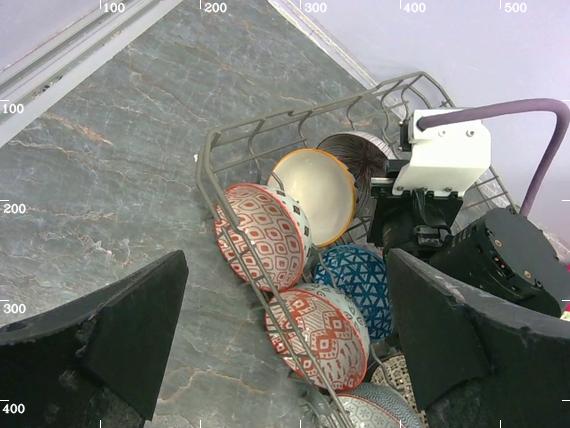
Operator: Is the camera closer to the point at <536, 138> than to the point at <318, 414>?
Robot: nope
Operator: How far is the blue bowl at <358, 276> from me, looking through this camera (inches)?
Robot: about 14.9 inches
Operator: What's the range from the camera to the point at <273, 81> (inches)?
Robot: about 20.7 inches
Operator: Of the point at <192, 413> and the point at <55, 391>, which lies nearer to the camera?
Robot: the point at <55, 391>
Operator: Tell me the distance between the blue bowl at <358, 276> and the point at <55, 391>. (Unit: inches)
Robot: about 13.0 inches
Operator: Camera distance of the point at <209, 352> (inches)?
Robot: about 14.1 inches
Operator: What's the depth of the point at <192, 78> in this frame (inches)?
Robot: about 18.0 inches
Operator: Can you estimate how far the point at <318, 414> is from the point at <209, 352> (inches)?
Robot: about 5.4 inches
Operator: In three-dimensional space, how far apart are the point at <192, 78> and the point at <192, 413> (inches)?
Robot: about 15.5 inches
